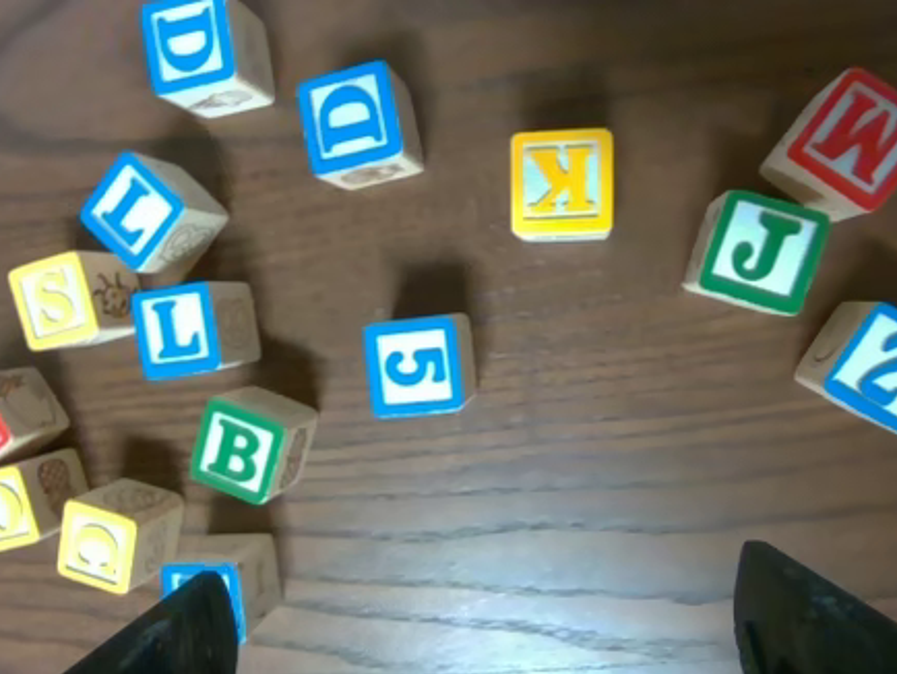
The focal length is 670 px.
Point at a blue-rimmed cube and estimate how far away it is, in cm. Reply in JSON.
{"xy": [885, 364], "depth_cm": 18.8}
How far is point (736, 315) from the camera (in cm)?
22.3
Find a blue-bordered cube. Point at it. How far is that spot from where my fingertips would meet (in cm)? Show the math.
Where the fingertips would meet: at (460, 615), depth ≈ 9.5 cm
Blue-bordered cube: at (416, 350), depth ≈ 21.3 cm
Forward = object depth − fingertip depth = 21.3 − 9.5 = 11.8 cm
Right of the fingertips ≈ -1.4 cm
Down from the fingertips ≈ -4.1 cm
Total distance = √(forward² + right² + down²) = √(11.8² + (-1.4)² + (-4.1)²) = 12.6 cm
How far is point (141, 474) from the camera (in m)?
0.270
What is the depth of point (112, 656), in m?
0.071
